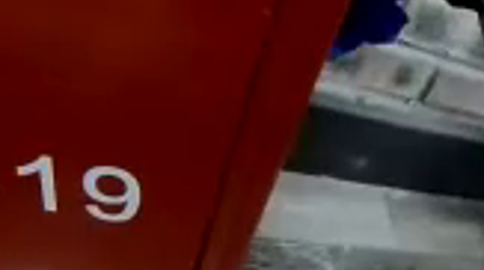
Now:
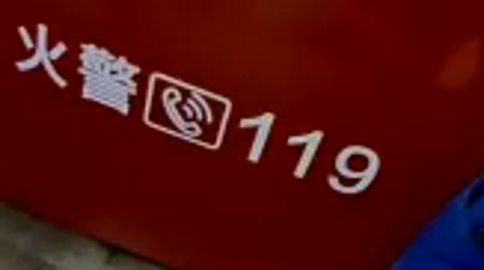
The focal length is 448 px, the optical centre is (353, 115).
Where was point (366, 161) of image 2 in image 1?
[120, 182]
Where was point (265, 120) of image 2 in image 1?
out of view
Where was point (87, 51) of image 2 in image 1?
out of view
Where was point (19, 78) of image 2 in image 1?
out of view
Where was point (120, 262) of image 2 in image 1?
out of view
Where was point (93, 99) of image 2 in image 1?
out of view
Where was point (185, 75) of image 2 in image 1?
out of view
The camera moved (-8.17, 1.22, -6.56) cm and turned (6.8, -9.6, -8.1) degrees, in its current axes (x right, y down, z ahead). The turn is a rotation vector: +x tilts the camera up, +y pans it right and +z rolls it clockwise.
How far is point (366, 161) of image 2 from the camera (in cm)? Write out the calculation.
Match in image 1: (120, 182)
Lens distortion: too large to triangulate
Depth ≈ 25.7 cm
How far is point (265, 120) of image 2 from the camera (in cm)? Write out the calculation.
Match in image 1: out of view, so can't triangulate
Depth ≈ 24.4 cm
